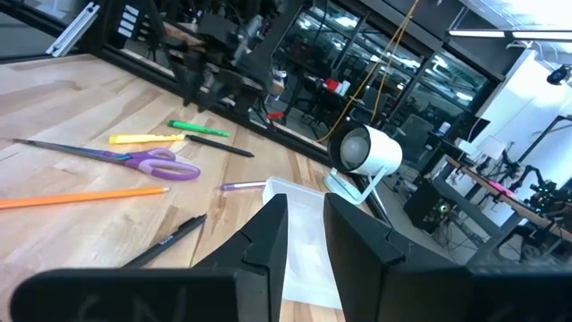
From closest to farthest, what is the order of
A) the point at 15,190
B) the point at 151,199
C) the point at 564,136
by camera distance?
the point at 15,190 < the point at 151,199 < the point at 564,136

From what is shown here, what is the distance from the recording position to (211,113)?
72.0 centimetres

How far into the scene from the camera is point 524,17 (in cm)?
359.3

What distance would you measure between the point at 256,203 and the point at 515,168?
13.065 ft

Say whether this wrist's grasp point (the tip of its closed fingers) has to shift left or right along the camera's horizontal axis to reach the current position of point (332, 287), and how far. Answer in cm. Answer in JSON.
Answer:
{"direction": "right", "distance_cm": 4.9}

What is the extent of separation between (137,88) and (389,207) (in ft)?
10.870

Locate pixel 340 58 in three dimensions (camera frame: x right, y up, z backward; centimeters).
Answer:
(80.9, 150.8, -428.9)

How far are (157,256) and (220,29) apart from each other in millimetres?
312

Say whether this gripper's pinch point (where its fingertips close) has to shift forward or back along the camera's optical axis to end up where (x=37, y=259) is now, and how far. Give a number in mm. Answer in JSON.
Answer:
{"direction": "forward", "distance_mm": 115}

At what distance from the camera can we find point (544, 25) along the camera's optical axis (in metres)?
3.357

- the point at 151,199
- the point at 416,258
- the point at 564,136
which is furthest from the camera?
the point at 564,136

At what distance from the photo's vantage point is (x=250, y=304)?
0.127ft

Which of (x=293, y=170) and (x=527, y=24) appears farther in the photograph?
(x=527, y=24)

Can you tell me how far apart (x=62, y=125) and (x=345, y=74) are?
4314 mm

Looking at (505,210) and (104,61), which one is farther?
(505,210)

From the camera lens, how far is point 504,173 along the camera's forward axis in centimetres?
332.2

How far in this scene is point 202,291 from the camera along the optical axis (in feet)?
0.111

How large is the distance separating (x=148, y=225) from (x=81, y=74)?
0.421m

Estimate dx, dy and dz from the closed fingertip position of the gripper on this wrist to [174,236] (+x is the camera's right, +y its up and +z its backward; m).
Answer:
(-0.127, -0.061, -0.194)

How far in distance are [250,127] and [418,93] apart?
4328mm

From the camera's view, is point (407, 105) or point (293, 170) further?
point (407, 105)

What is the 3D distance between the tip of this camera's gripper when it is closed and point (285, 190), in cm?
37.9

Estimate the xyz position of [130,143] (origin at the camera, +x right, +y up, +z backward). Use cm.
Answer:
(-23.3, 2.5, -43.3)

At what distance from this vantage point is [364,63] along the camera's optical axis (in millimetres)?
4315

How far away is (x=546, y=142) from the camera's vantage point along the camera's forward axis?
3.416 m

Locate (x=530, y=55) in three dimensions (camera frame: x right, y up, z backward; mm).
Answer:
(3589, 1530, -4202)

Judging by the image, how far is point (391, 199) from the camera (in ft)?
12.022
